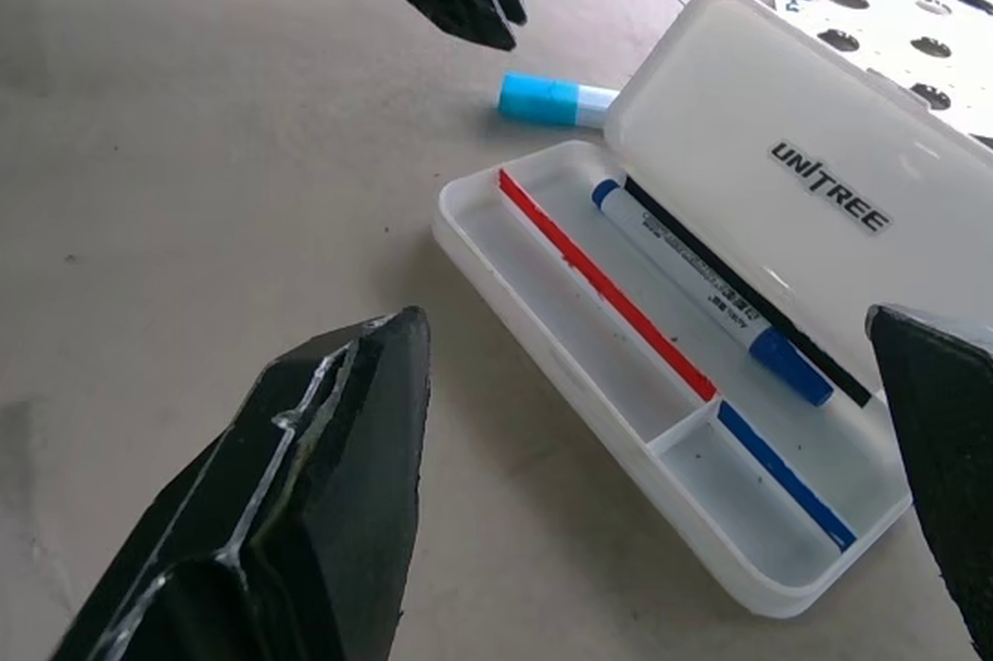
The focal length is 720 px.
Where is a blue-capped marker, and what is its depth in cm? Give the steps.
Pixel: (687, 271)
Edge pixels: (598, 187), (826, 400)
Size in the image = sqrt((826 - 598)**2 + (400 - 187)**2) = 312 px
True size ~ 12.2 cm
Distance = focal length * true size / size in the image = 720 * 12.2 / 312 = 28.2 cm
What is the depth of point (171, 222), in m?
0.271
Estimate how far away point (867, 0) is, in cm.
47.2
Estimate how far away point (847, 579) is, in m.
0.211
